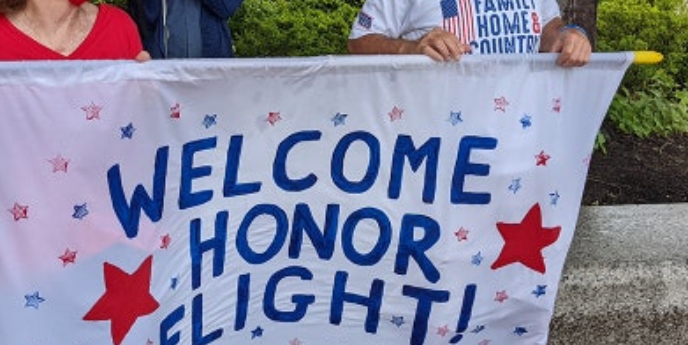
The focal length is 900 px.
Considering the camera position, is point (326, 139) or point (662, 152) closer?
point (326, 139)

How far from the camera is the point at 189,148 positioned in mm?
2352

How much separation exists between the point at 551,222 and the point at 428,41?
27.0 inches

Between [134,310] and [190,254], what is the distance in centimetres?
21

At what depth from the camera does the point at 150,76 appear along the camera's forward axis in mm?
2251

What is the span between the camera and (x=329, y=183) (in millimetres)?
2530

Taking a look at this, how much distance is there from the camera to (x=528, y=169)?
8.64 ft

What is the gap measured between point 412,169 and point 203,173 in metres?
0.59

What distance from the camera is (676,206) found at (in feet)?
13.3

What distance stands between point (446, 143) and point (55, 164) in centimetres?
106

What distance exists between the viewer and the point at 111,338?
2356mm

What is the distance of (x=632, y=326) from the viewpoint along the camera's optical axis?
3.33 meters

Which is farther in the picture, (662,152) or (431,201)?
(662,152)

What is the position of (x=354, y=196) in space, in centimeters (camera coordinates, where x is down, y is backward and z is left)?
(7, -255, -3)

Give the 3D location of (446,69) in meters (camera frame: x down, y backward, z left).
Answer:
(-0.28, -2.50, -0.28)

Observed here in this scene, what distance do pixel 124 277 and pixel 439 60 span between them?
102 cm

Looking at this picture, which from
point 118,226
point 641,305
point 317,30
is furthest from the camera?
point 317,30

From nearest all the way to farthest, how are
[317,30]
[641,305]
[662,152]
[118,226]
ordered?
1. [118,226]
2. [641,305]
3. [662,152]
4. [317,30]

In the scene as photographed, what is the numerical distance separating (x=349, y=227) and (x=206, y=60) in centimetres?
64

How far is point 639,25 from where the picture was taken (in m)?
7.17

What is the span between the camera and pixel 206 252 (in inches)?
97.3

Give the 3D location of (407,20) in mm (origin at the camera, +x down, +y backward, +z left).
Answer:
(-467, -2771, -194)

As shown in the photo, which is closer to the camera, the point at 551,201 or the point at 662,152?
the point at 551,201
